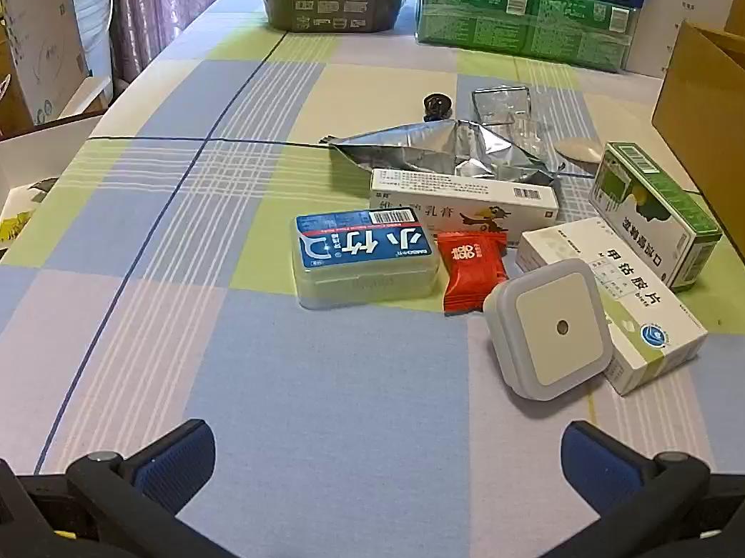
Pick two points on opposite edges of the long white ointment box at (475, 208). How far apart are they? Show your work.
Actual size ~ 12.8 cm
Opposite edges: (369, 194), (558, 220)
Apparent size = sqrt((558 - 369)**2 + (220 - 194)**2) = 191 px
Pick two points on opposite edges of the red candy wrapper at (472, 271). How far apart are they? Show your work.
Actual size ~ 3.5 cm
Opposite edges: (447, 272), (504, 270)
Apparent size = sqrt((504 - 447)**2 + (272 - 270)**2) = 57 px
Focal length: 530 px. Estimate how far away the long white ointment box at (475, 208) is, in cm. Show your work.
Depth = focal length * actual size / apparent size = 530 * 12.8 / 191 = 35.5 cm
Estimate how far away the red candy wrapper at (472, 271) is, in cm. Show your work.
Depth = focal length * actual size / apparent size = 530 * 3.5 / 57 = 32.5 cm
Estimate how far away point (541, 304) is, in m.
0.26
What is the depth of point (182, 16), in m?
1.45
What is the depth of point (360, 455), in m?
0.25
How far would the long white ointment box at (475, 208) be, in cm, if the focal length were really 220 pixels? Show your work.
Depth = focal length * actual size / apparent size = 220 * 12.8 / 191 = 14.7 cm
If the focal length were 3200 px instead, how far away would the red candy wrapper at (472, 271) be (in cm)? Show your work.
Depth = focal length * actual size / apparent size = 3200 * 3.5 / 57 = 196.5 cm
